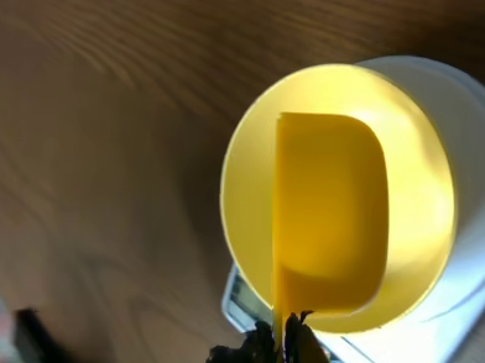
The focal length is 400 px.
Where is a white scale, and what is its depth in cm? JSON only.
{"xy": [389, 361], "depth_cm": 22.9}
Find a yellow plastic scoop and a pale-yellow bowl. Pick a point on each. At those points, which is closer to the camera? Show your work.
Yellow plastic scoop: pixel (330, 177), depth ≈ 11.1 cm
Pale-yellow bowl: pixel (344, 89), depth ≈ 17.3 cm
Comparison: 11.1 < 17.3
Closer to the camera: yellow plastic scoop
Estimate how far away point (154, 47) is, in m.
0.372
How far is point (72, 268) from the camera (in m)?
0.510
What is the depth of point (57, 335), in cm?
55.6
